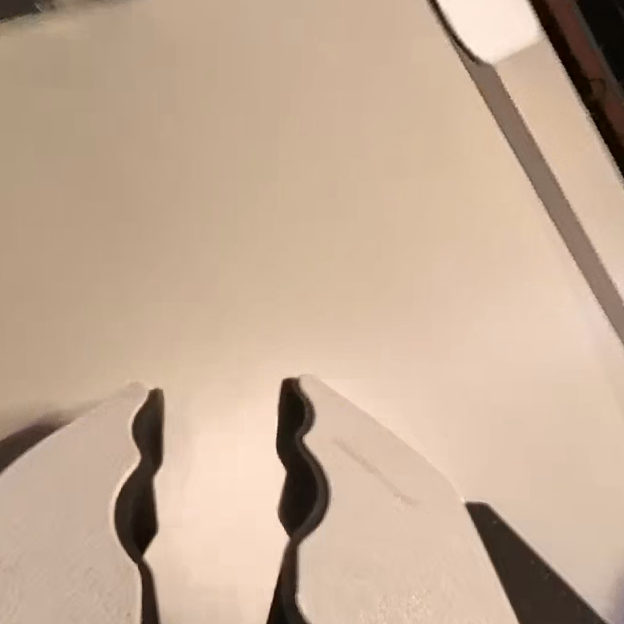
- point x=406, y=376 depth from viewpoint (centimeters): 24.6
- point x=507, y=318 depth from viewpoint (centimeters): 32.9
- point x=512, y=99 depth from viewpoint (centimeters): 45.5
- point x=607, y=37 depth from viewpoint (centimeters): 157.7
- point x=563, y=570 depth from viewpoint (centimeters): 27.4
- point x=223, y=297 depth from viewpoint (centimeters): 19.4
